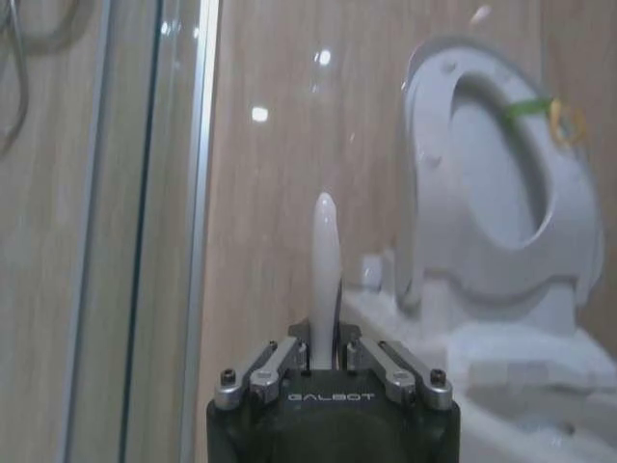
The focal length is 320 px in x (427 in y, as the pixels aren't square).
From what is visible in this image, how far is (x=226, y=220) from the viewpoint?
90.9 centimetres

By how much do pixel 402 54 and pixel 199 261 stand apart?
809 millimetres

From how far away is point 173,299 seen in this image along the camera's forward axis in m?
0.837

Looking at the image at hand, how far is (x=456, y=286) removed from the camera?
0.583m

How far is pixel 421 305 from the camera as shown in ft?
1.885

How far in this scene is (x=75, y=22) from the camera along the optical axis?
833 mm

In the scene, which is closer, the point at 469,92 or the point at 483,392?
the point at 483,392

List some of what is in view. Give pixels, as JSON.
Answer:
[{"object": "toilet brush", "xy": [325, 261]}]

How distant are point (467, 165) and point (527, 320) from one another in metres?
0.266

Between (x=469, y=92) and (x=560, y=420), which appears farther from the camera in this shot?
(x=469, y=92)

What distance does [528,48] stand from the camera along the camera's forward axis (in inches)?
43.36

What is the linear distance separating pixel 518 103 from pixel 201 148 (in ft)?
2.678

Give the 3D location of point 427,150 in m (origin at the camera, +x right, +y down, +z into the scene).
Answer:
(0.233, -0.125, 0.618)

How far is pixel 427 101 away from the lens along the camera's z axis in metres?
0.671

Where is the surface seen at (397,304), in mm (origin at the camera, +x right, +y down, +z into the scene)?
(163, 98, 583)

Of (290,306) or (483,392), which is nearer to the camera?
(483,392)

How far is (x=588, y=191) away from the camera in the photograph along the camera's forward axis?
61.2 centimetres

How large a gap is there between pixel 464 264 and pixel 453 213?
0.074 metres
